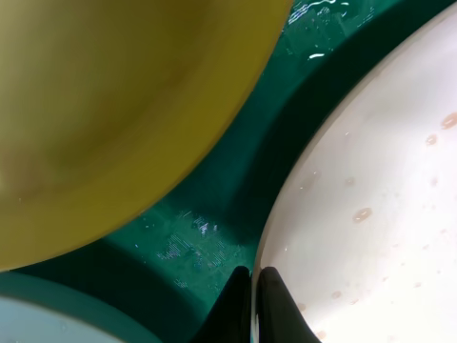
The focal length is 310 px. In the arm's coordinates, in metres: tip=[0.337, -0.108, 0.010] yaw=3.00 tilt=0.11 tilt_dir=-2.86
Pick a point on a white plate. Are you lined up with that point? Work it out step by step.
White plate: pixel (426, 268)
Where the gripper would land: (247, 251)
Error right in the picture ~ 0.068 m
Error up in the picture ~ -0.009 m
Picture right, in the arm's axes = (cos(yaw), sin(yaw)) = (cos(3.00), sin(3.00)) = (-0.990, 0.141)
Picture up, in the arm's axes = (-sin(yaw), cos(yaw)) = (-0.141, -0.990)
Move = error right * picture right + error up * picture up = 0.068 * (-0.990, 0.141) + (-0.009) * (-0.141, -0.990) = (-0.066, 0.018) m
New position = tip + move = (0.337, -0.108) + (-0.066, 0.018) = (0.271, -0.090) m
Length of the move = sqrt((-0.066)**2 + 0.018**2) = 0.068 m
Lined up (within 0.02 m)? 0.068 >= 0.02, so no
